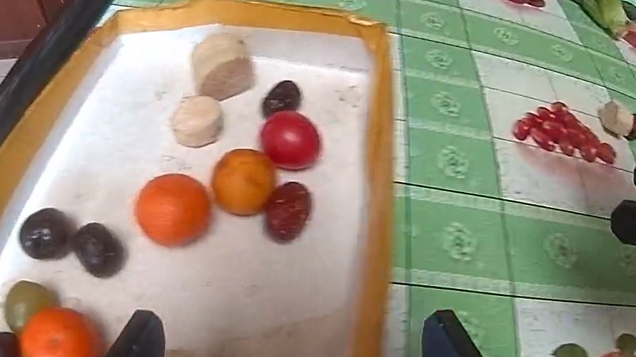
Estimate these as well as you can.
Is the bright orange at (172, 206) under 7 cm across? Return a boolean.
True
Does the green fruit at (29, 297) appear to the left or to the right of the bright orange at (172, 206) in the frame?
Left.
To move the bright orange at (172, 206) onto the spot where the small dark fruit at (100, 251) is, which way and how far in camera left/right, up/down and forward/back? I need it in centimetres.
3.5 cm left / 2.1 cm down / 0.2 cm back.
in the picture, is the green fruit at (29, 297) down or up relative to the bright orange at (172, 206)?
Down.
